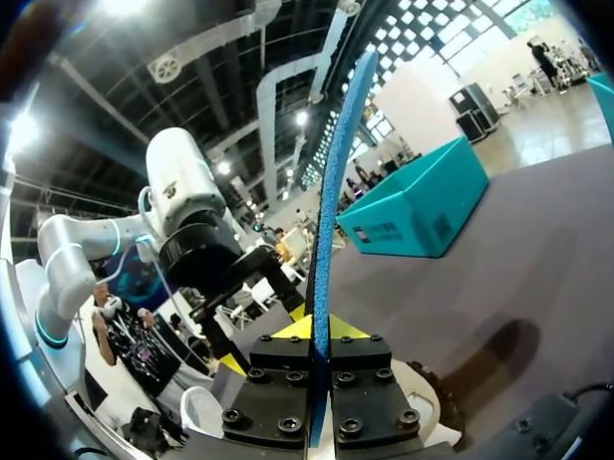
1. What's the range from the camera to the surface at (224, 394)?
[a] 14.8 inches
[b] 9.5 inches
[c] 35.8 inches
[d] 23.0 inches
a
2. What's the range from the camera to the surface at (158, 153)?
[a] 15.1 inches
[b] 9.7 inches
b
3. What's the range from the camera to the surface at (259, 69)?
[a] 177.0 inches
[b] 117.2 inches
a
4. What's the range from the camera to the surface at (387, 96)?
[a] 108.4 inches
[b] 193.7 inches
b
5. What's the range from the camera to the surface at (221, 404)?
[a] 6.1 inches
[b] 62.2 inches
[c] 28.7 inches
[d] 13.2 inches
d
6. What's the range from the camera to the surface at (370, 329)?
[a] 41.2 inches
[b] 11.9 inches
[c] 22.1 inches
b
